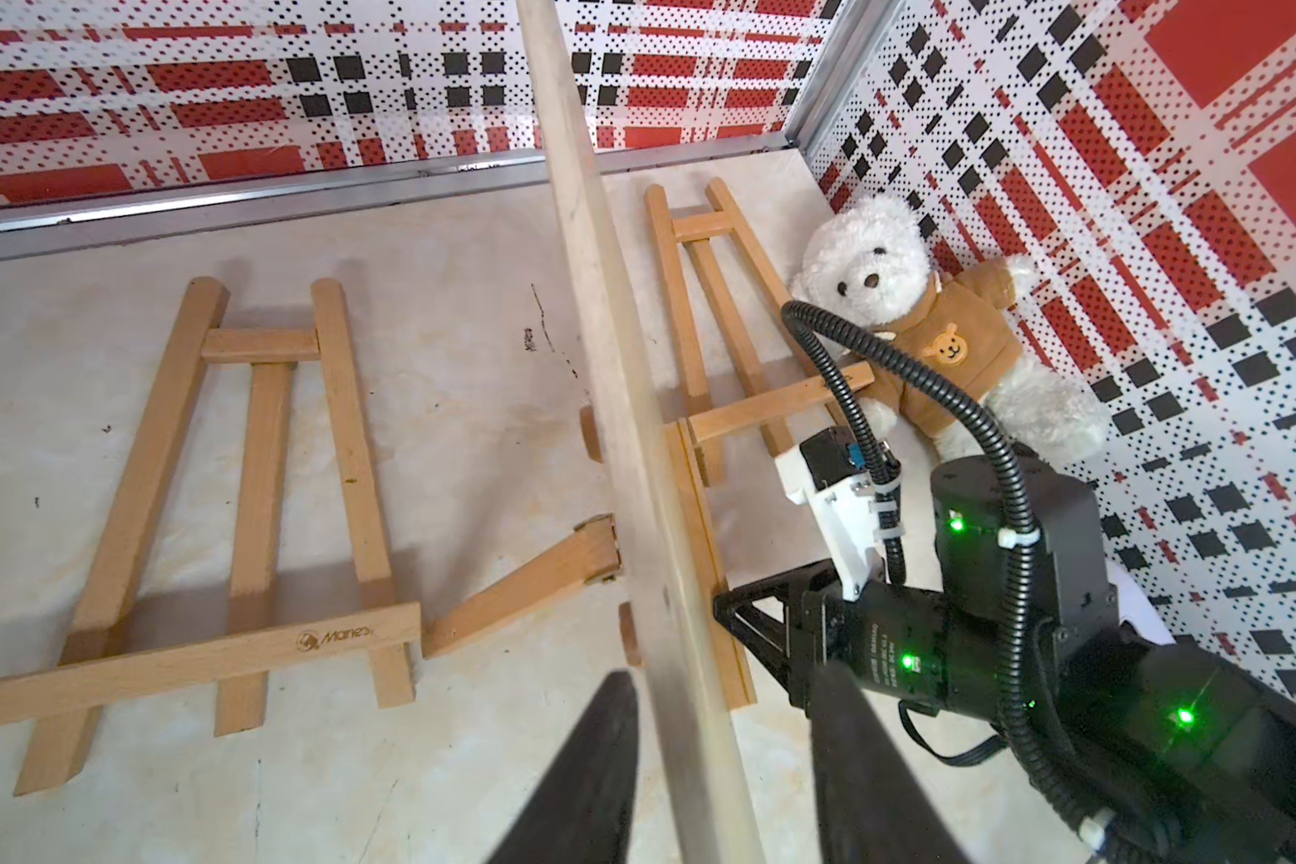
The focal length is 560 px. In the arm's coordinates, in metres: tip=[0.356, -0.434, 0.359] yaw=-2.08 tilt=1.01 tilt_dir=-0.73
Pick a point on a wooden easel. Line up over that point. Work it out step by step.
Wooden easel: at (680, 302)
Going straight down, the gripper lands at: (557, 710)
Gap right in the picture ~ 0.065 m
Gap up in the picture ~ 0.302 m
Picture right, in the arm's axes = (cos(yaw), sin(yaw)) = (cos(-2.08), sin(-2.08)) = (-0.487, -0.873)
Picture up, in the arm's axes = (-sin(yaw), cos(yaw)) = (0.873, -0.487)
Move = gap right * picture right + gap up * picture up = 0.065 * (-0.487, -0.873) + 0.302 * (0.873, -0.487) = (0.232, -0.204) m
New position = tip + move = (0.356, -0.434) + (0.232, -0.204) = (0.588, -0.638) m
Length of the move = sqrt(0.232**2 + (-0.204)**2) = 0.309 m
Lined up already (within 0.02 m)? 0.309 >= 0.02, so no
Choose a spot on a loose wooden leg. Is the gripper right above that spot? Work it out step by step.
Loose wooden leg: at (520, 589)
Going straight down, the gripper lands at: (557, 710)
Gap right in the picture ~ -0.036 m
Gap up in the picture ~ 0.060 m
Picture right, in the arm's axes = (cos(yaw), sin(yaw)) = (cos(-2.08), sin(-2.08)) = (-0.487, -0.873)
Picture up, in the arm's axes = (-sin(yaw), cos(yaw)) = (0.873, -0.487)
Move = gap right * picture right + gap up * picture up = -0.036 * (-0.487, -0.873) + 0.060 * (0.873, -0.487) = (0.070, 0.002) m
New position = tip + move = (0.356, -0.434) + (0.070, 0.002) = (0.426, -0.432) m
Length of the move = sqrt(0.070**2 + 0.002**2) = 0.070 m
Lined up (within 0.02 m)? 0.070 >= 0.02, so no
